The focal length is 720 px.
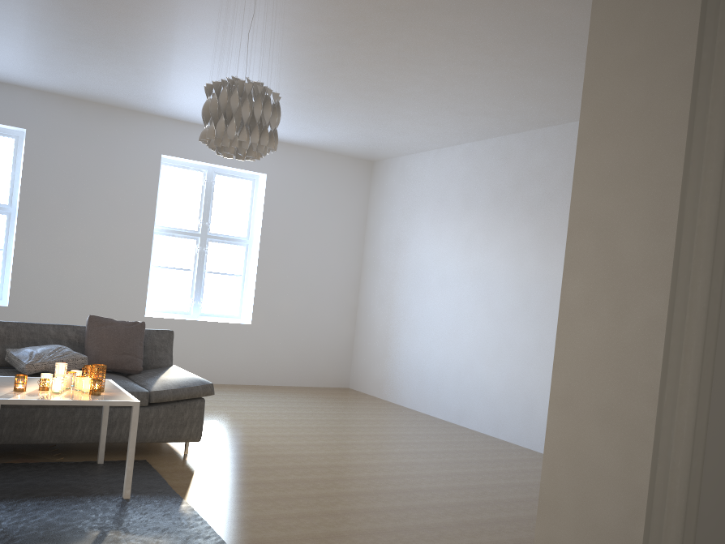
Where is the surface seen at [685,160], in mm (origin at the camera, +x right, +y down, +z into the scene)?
(322, -111, 728)

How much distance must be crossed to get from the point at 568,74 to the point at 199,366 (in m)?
4.90

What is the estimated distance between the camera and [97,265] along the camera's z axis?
23.7 ft

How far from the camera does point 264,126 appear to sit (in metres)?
3.36

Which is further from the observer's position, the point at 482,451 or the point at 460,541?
the point at 482,451

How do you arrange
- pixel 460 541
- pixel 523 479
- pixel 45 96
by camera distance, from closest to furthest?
1. pixel 460 541
2. pixel 523 479
3. pixel 45 96

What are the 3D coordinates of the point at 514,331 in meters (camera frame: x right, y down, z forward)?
(1.36, 0.53, 6.44)

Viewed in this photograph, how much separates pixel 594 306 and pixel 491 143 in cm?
641

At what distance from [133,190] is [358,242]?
108 inches

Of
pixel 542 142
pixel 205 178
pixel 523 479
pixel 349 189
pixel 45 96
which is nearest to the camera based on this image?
pixel 523 479

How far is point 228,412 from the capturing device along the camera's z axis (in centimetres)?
630

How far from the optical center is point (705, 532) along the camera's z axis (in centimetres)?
76

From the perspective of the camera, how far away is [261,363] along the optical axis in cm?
818

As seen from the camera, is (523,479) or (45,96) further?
(45,96)

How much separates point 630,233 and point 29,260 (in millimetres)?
7074

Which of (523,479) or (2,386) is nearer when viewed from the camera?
(2,386)

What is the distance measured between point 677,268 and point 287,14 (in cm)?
401

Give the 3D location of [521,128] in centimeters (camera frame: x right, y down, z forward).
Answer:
(142, -128, 651)

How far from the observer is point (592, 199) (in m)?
0.82

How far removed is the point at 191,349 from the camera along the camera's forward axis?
776cm

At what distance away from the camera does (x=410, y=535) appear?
3.54 meters

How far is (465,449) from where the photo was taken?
581 cm

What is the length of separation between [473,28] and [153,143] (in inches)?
168
